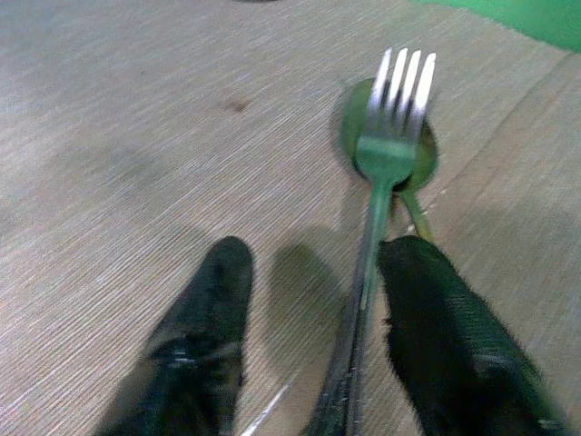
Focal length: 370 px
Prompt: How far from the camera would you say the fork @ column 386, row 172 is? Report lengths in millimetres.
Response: 145 mm

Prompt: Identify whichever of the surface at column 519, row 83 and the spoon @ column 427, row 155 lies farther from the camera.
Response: the surface at column 519, row 83

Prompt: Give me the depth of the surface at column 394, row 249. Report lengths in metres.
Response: 0.095 m

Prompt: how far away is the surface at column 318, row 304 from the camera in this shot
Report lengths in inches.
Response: 4.8 in

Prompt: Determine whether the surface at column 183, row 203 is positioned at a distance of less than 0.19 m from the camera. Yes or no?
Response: yes

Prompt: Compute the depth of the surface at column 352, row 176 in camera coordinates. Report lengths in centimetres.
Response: 15.3 cm

